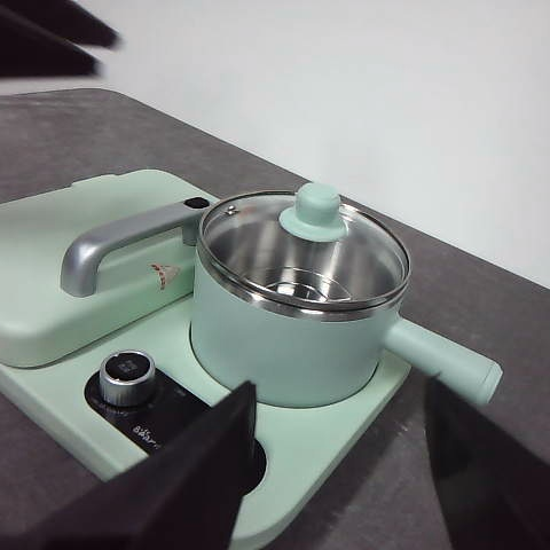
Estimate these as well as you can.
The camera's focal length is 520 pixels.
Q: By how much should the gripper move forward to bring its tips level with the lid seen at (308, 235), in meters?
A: Roughly 0.232 meters.
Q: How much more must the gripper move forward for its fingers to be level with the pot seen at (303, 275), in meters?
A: Roughly 0.298 meters.
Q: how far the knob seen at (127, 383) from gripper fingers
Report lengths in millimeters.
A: Roughly 244 millimeters.
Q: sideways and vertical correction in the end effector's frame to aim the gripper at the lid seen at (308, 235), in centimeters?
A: Left 2.1 centimeters, then down 3.1 centimeters.
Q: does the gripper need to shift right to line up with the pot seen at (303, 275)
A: Nope.
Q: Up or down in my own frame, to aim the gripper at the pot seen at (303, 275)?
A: Down.
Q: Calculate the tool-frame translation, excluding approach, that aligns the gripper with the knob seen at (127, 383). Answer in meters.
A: Left 0.132 meters, then down 0.109 meters.
